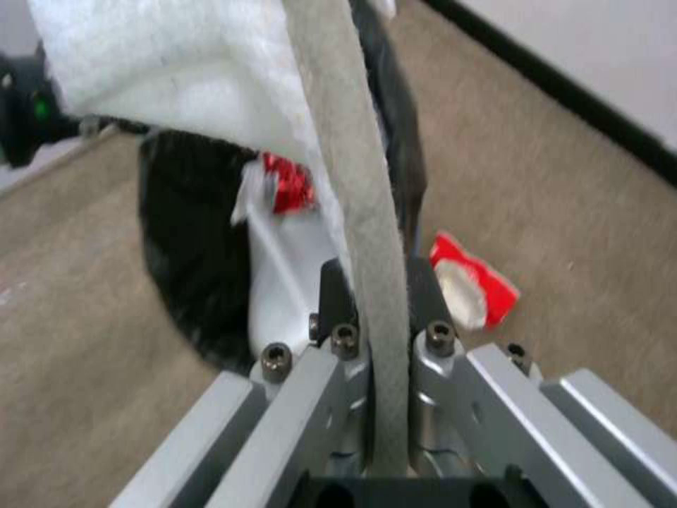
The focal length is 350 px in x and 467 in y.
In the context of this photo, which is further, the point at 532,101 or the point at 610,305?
the point at 532,101

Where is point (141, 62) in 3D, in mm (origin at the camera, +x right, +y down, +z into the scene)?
(-50, -36, 85)

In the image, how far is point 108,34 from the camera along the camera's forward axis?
3.22 inches

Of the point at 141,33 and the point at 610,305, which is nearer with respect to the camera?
the point at 141,33

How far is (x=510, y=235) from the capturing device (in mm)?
687

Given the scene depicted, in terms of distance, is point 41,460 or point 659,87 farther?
point 659,87

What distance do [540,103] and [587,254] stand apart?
12.87 inches

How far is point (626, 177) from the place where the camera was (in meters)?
0.74

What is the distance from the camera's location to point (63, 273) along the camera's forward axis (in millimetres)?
684

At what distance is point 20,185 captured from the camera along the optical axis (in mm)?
778

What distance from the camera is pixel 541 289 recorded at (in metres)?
0.64

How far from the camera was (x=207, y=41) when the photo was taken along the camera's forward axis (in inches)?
3.38

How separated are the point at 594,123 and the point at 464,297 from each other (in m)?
0.50

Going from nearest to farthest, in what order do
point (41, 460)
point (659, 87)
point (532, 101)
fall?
point (41, 460) < point (659, 87) < point (532, 101)

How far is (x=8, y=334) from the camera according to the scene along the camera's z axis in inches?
24.87

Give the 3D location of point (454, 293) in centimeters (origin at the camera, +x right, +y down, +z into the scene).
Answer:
(20.0, 5.2, 60.5)

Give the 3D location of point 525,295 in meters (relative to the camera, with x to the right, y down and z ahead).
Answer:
(0.339, 0.058, 0.632)

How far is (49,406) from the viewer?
0.57m

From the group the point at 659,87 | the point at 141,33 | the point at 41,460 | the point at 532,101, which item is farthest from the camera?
the point at 532,101

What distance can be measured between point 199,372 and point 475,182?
0.62 m

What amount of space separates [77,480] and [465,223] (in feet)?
2.46

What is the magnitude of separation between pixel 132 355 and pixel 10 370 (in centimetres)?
21.4

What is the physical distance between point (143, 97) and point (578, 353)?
690 mm
